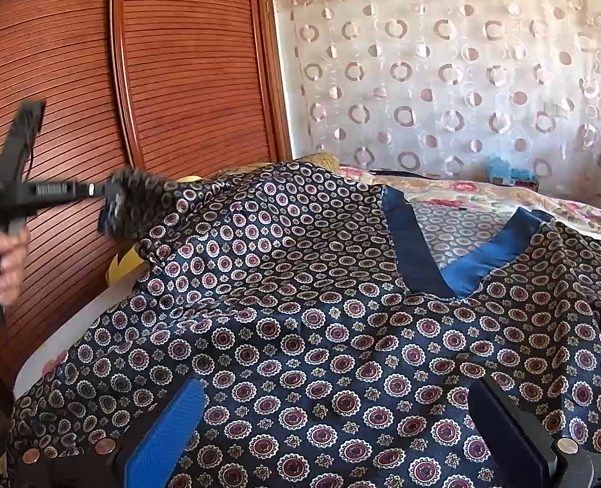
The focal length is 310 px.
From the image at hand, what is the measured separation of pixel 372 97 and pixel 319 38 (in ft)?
1.98

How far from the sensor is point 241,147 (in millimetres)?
1287

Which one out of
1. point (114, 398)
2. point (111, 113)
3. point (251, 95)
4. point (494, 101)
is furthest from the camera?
point (494, 101)

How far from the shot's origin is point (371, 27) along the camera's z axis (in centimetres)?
172.4

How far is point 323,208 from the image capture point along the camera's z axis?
46.8 cm

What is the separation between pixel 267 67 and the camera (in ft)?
4.26

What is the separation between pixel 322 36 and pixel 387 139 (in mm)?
909

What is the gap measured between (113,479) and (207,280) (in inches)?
11.33

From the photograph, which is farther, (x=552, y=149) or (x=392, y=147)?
(x=392, y=147)

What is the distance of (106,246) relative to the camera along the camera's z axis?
2.687 feet

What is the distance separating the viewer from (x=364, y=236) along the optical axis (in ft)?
1.26

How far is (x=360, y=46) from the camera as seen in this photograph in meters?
1.83

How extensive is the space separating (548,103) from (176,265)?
2053 millimetres

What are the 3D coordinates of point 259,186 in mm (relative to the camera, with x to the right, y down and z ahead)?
(-58, -81, 446)

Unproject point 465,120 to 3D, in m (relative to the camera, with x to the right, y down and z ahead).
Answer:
(0.985, -0.811, 1.698)

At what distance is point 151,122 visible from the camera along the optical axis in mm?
885

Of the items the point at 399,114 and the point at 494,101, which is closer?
the point at 494,101

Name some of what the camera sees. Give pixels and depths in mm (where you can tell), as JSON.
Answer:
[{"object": "reddish slatted wardrobe doors", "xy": [177, 73], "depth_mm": 930}, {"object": "ring-patterned curtain", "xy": [440, 73]}]
